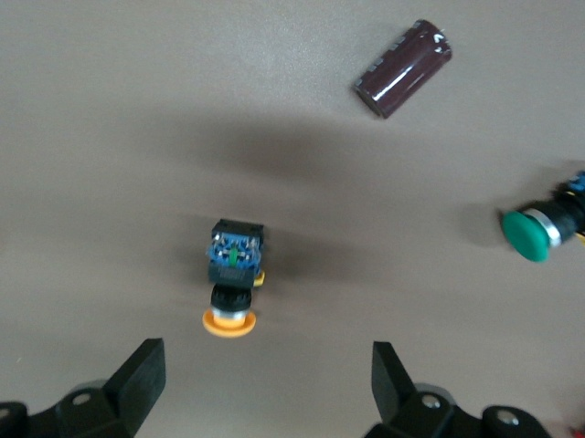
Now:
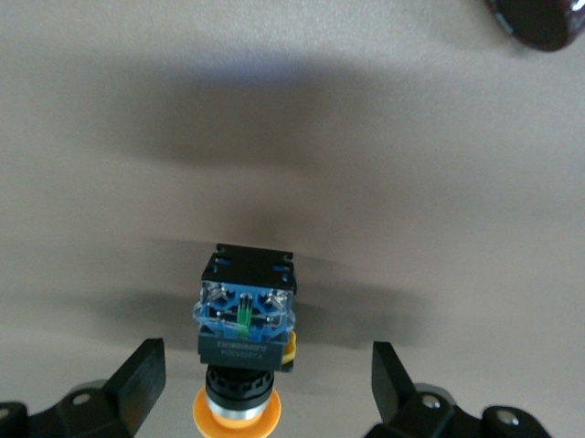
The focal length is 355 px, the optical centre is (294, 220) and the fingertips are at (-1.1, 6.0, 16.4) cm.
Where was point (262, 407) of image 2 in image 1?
[244, 314]
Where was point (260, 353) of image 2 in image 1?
[241, 276]
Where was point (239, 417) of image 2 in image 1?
[230, 317]
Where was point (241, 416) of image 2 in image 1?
[231, 316]
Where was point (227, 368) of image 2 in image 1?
[223, 286]
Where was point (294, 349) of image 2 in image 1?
[262, 278]
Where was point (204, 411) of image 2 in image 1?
[209, 316]
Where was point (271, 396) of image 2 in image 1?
[249, 309]
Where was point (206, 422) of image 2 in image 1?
[210, 322]
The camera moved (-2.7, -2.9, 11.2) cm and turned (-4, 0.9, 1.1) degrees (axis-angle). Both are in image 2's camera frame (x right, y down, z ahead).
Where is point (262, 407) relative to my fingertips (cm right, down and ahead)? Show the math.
Same point in image 1: (244, 314)
Lens distortion: small
With the camera's turn undone = (244, 314) rotated by (4, -0.9, -1.1) degrees = (241, 289)
Shift in y = 289 - 407 = -118 px
Pixels from centre = 289 - 220 = 69 px
Depth = (focal length · move down - pixels from centre · move ahead) / shift = (355 · (-2.9) - 69 · 11.2) / (-118) = (-1029.5 - 772.8) / (-118) = -1802.3 / (-118) = 15.3 cm
Right of the camera = (x - centre x) · depth / focal length = (262 - 294) · 15.3 / 355 = -1.4 cm
Down from the camera = (y - centre y) · depth / focal length = (407 - 220) · 15.3 / 355 = 8.1 cm
From the fingertips = (right, down, depth) - fingertips = (-1.4, 8.1, 15.3) - (-1.1, 6.0, 16.4) = (-0.3, 2.1, -1.1) cm
Between the fingers? no
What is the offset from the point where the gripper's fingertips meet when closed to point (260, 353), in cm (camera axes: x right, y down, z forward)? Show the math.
Same point in image 1: (241, 276)
Lens distortion: small
With the camera's turn undone = (241, 276) rotated by (4, -0.9, -1.1) degrees = (237, 252)
Shift in y = 252 - 353 = -101 px
Pixels from centre = 252 - 220 = 32 px
Depth = (focal length · move down - pixels from centre · move ahead) / shift = (355 · (-2.9) - 32 · 11.2) / (-101) = (-1029.5 - 358.4) / (-101) = -1387.9 / (-101) = 13.7 cm
Right of the camera = (x - centre x) · depth / focal length = (260 - 294) · 13.7 / 355 = -1.3 cm
Down from the camera = (y - centre y) · depth / focal length = (353 - 220) · 13.7 / 355 = 5.1 cm
From the fingertips = (right, down, depth) - fingertips = (-1.3, 5.1, 13.7) - (-1.1, 6.0, 16.4) = (-0.2, -0.9, -2.7) cm
Between the fingers? maybe
